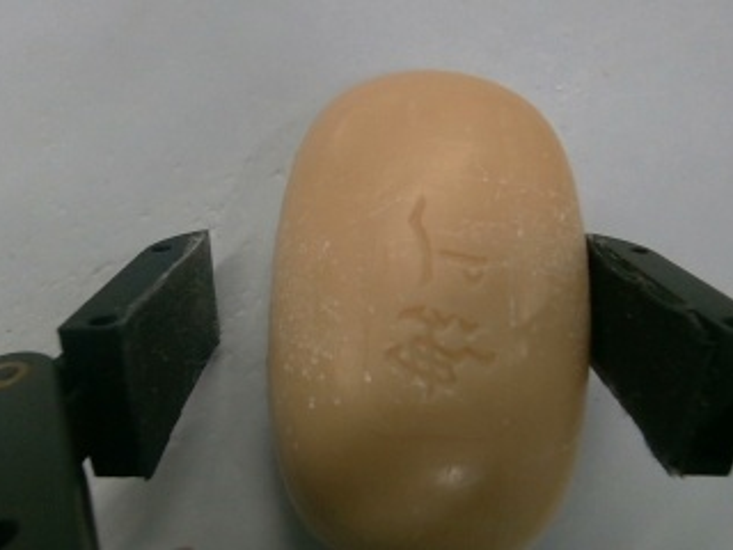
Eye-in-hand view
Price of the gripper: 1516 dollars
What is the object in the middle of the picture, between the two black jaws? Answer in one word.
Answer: Soap
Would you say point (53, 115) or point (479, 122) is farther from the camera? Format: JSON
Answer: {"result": "point (53, 115)"}
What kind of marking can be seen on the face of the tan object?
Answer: It has engraved characters that look like Chinese writing.
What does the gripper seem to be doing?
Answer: Grasping the oval bar
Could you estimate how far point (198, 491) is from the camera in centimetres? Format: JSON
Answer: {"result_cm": 10}
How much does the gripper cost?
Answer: The gripper costs 1516 dollars.
